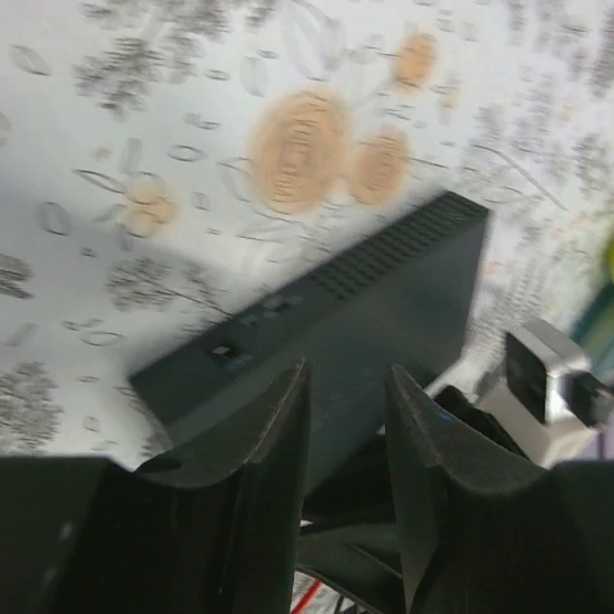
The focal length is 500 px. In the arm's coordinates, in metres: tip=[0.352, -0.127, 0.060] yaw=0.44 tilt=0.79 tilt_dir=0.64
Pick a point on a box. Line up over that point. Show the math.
Box: at (347, 294)
Going straight down, the gripper lands at: (278, 320)
Offset right in the picture ≈ 0.027 m
Offset up in the picture ≈ -0.003 m
Picture right, in the arm's axes = (cos(yaw), sin(yaw)) = (cos(0.44), sin(0.44)) = (0.905, 0.426)
Picture up, in the arm's axes = (-sin(yaw), cos(yaw)) = (-0.426, 0.905)
Move = offset right × picture right + offset up × picture up = 0.027 × (0.905, 0.426) + (-0.003) × (-0.426, 0.905) = (0.026, 0.009) m
New position = tip + move = (0.352, -0.127) + (0.026, 0.009) = (0.378, -0.118) m
Distance to move = √(0.026² + 0.009²) = 0.028 m
Lined up to begin with (within 0.02 m)? 0.028 ≥ 0.02, so no
